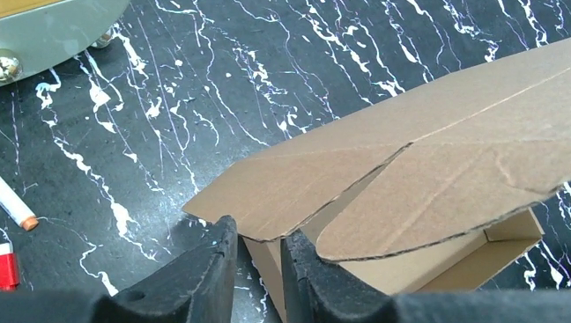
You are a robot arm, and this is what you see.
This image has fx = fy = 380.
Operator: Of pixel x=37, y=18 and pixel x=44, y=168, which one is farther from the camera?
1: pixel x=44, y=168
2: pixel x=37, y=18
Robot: 1: pixel x=44, y=168
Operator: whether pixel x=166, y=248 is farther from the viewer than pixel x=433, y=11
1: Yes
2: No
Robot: 2: No
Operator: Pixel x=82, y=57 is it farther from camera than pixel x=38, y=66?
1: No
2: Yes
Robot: 2: Yes
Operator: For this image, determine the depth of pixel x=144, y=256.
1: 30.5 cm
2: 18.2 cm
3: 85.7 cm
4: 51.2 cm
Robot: 1: 30.5 cm
